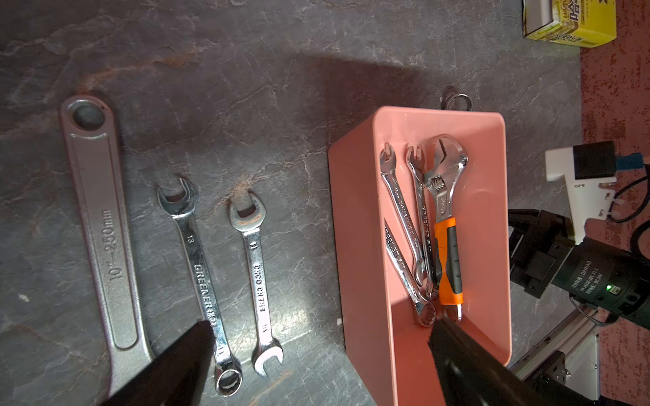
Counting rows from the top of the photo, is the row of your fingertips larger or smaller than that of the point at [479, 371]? smaller
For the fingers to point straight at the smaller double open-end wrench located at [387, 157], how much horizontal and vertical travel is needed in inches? 2.8 in to the right and 0.6 in up
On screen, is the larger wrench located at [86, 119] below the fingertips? no
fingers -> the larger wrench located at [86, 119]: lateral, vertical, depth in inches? 6.1 in to the left, 2.6 in up and 3.7 in forward
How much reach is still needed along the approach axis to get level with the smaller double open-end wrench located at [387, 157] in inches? about 7.3 in
